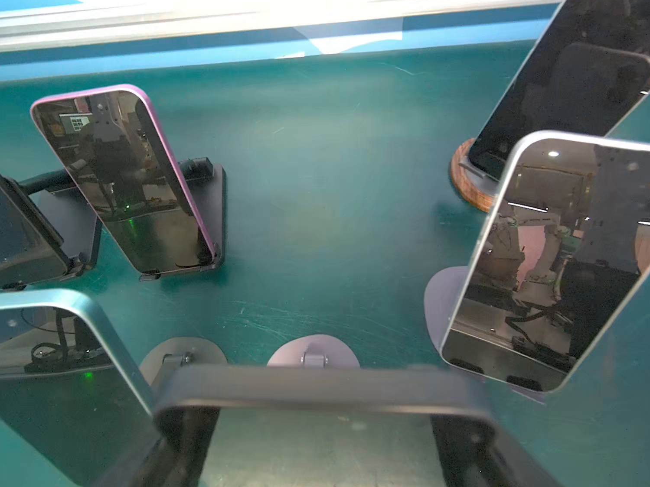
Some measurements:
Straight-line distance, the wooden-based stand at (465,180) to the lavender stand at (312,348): 213 millimetres.
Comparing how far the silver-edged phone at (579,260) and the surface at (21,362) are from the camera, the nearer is the surface at (21,362).
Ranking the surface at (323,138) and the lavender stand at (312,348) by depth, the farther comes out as the surface at (323,138).
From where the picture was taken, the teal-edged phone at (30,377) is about 122 millimetres away.
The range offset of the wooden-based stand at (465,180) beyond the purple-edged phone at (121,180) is 90 millimetres.
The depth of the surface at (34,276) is 263 millimetres.
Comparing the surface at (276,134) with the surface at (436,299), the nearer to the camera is the surface at (436,299).
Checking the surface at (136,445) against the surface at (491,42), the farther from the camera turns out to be the surface at (491,42).
